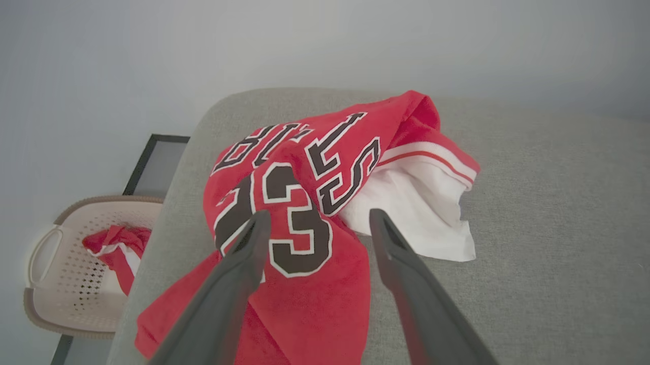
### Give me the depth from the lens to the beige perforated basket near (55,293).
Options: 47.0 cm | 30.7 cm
47.0 cm

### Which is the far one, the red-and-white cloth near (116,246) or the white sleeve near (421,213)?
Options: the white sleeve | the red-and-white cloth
the red-and-white cloth

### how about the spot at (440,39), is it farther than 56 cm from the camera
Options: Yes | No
No

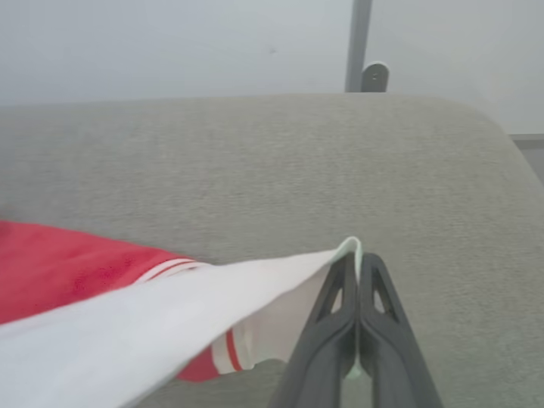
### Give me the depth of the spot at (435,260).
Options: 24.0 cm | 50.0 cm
24.0 cm

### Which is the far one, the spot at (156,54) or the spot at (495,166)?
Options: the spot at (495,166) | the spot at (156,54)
the spot at (156,54)

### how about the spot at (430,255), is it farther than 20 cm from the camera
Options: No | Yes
Yes

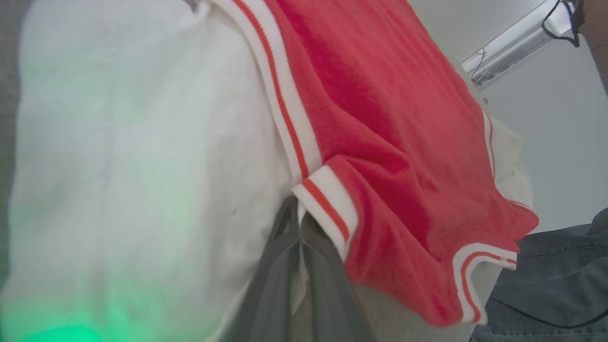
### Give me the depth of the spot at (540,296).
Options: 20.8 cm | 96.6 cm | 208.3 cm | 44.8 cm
44.8 cm

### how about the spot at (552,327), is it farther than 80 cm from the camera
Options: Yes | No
No

